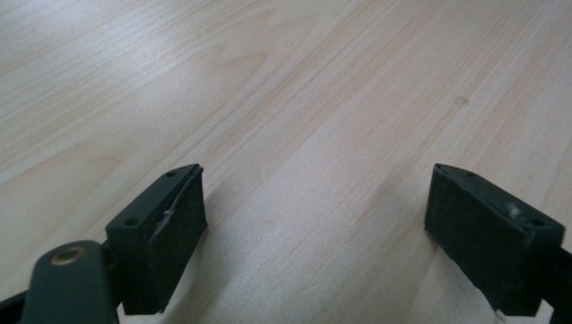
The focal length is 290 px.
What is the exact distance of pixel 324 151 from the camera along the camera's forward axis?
0.120 meters

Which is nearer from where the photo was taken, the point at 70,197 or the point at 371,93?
the point at 70,197

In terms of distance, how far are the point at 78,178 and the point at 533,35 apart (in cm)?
22.8

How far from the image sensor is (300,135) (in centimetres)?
12.3

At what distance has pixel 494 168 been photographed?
0.116 m

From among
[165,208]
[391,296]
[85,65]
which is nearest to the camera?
[165,208]

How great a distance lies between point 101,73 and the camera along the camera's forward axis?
141mm

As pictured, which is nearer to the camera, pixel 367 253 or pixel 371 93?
pixel 367 253

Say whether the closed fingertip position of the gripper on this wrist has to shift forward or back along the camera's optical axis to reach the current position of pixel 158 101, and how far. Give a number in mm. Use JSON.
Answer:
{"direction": "forward", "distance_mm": 19}

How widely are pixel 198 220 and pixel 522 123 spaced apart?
0.457ft

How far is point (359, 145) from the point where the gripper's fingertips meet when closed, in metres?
0.026

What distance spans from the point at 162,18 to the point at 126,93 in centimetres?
5.5

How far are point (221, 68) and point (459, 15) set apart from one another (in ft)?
0.440

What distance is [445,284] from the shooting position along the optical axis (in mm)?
96

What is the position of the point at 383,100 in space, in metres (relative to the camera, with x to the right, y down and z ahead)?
(0.044, -0.028, 0.132)

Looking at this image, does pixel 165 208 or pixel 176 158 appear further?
pixel 176 158

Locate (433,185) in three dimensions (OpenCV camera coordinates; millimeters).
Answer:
(44, 7, 87)

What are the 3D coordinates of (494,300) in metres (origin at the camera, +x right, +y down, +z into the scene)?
(0.048, 0.032, 0.067)

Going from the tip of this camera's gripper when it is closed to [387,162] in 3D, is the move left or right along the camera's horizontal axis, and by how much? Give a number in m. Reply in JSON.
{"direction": "right", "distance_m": 0.031}

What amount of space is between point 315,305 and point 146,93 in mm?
114

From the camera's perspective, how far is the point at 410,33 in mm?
155

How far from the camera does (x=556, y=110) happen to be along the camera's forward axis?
0.426ft

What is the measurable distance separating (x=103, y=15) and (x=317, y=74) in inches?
4.95

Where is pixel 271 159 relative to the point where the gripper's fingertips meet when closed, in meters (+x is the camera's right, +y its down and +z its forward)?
(-0.015, -0.008, 0.004)

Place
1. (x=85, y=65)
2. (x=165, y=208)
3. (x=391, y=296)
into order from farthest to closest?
1. (x=85, y=65)
2. (x=391, y=296)
3. (x=165, y=208)

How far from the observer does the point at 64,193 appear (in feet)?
0.364

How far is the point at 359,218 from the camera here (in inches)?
4.18
